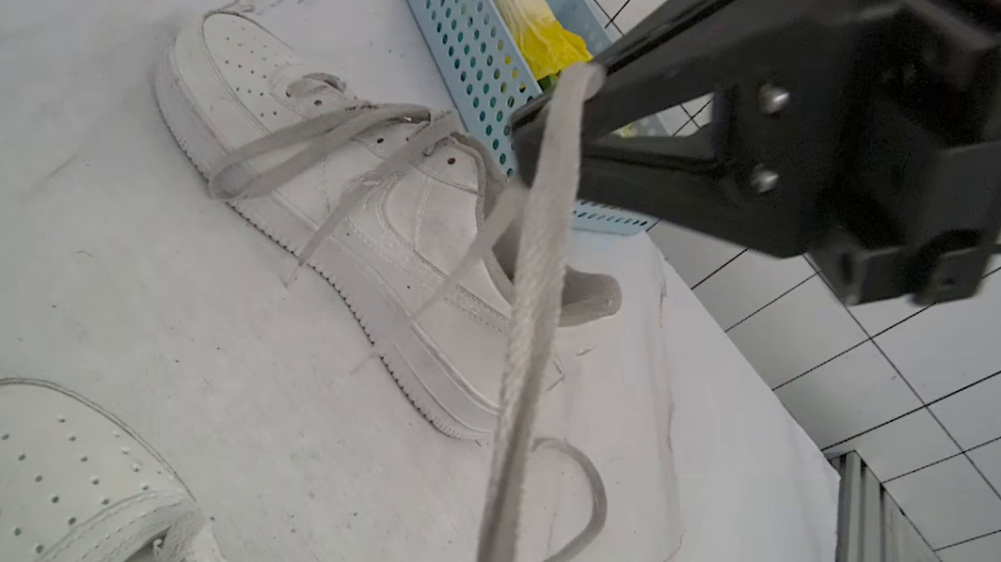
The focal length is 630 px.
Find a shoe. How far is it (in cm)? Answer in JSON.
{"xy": [360, 182], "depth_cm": 30.4}
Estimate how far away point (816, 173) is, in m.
0.14
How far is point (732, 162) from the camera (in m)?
0.15
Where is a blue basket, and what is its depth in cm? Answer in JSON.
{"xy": [473, 50], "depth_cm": 51.5}
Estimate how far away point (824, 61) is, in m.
0.13
